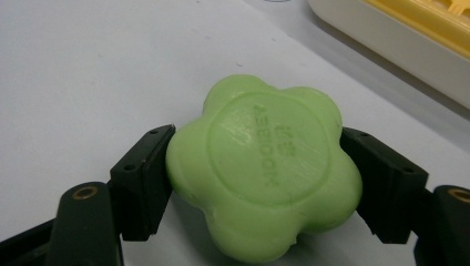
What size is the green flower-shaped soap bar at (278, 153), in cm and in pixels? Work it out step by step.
True size ≈ 5.1 cm
Opposite edges: (189, 201), (340, 120)
Apparent size = sqrt((340 - 189)^2 + (201 - 120)^2) = 171 px
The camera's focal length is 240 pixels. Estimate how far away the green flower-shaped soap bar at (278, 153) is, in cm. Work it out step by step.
Depth = focal length * true size / apparent size = 240 * 5.1 / 171 = 7.2 cm
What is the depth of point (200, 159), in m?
0.073
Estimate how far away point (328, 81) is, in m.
0.127
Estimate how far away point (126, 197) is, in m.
0.066
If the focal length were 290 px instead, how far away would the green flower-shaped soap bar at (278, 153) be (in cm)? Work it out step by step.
Depth = focal length * true size / apparent size = 290 * 5.1 / 171 = 8.6 cm
